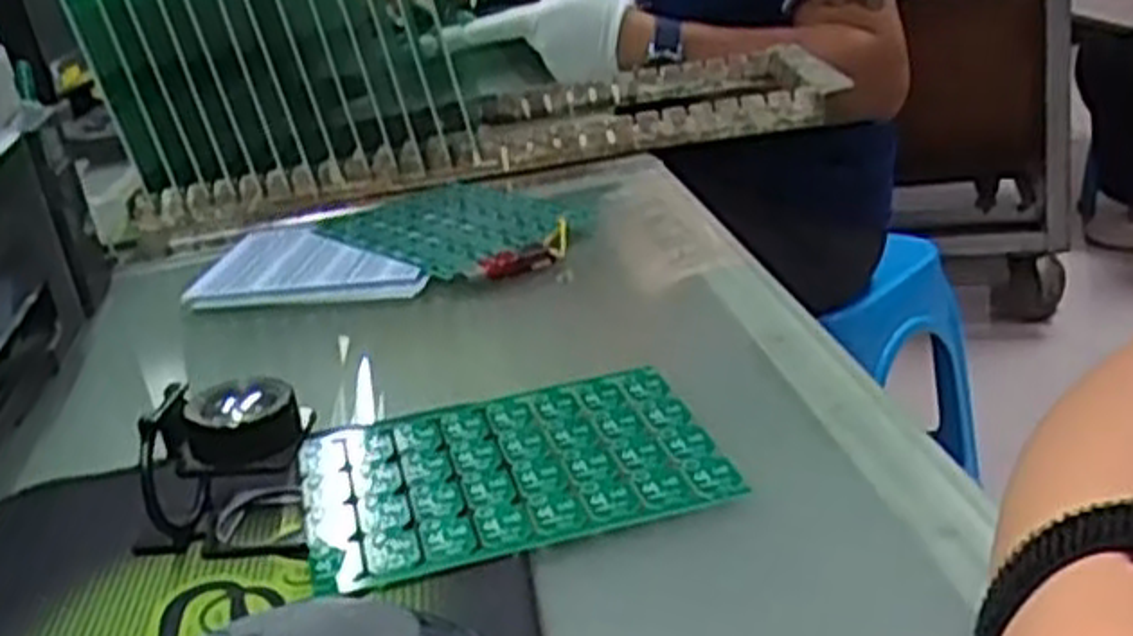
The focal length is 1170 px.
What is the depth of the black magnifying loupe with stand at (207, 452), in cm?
42.6
